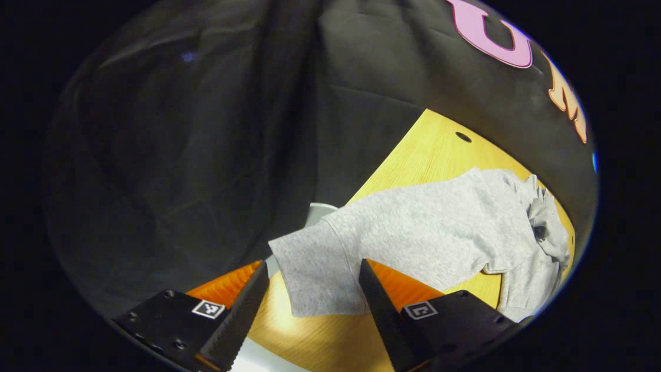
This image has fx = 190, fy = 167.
Point (162, 146) or the yellow table located at (427, 152), farther from camera? Answer in JSON. -> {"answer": "yellow table located at (427, 152)"}
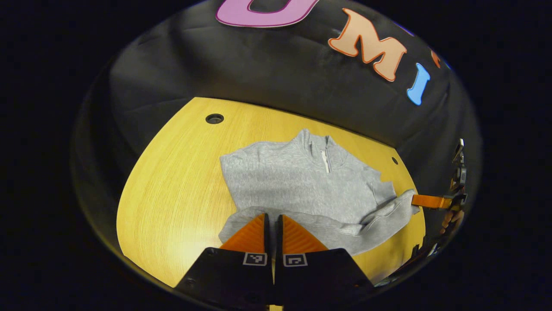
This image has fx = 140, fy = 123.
Point (383, 206) or the yellow wooden table located at (172, 190), farther from camera? Answer in JSON. -> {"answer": "point (383, 206)"}
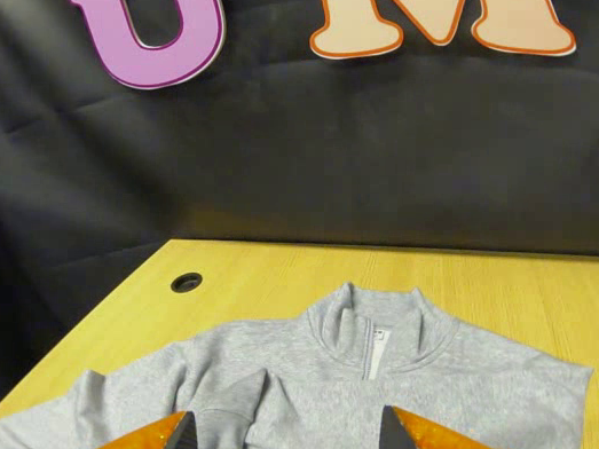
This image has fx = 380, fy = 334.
The collar located at (367, 321) or point (81, 171), farther from camera? Answer in JSON. -> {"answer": "point (81, 171)"}
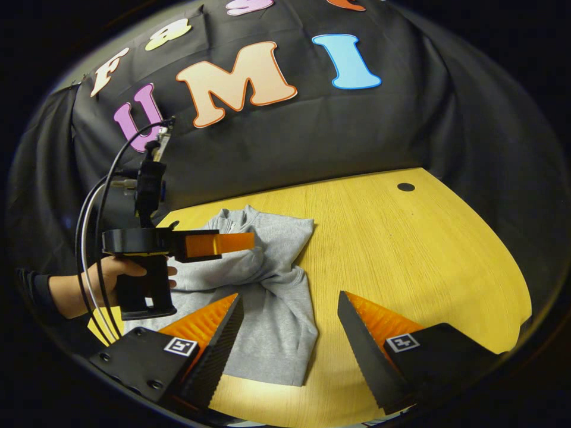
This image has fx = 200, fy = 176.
The bare desk located at (414, 249) or point (314, 330), farther from camera? Answer in JSON. -> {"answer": "bare desk located at (414, 249)"}
